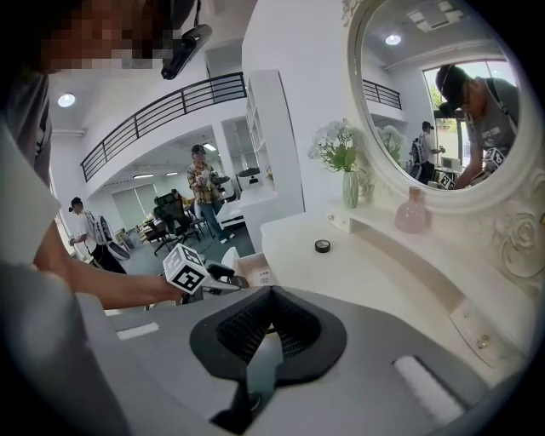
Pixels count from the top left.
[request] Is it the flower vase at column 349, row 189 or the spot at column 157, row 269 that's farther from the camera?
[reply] spot at column 157, row 269
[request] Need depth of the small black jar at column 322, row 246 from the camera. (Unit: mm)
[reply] 384
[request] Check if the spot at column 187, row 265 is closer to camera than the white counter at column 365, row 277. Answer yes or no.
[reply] yes
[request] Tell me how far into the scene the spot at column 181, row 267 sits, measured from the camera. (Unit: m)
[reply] 0.217
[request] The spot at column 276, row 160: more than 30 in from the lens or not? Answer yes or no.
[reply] yes
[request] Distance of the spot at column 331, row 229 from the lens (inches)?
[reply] 19.2
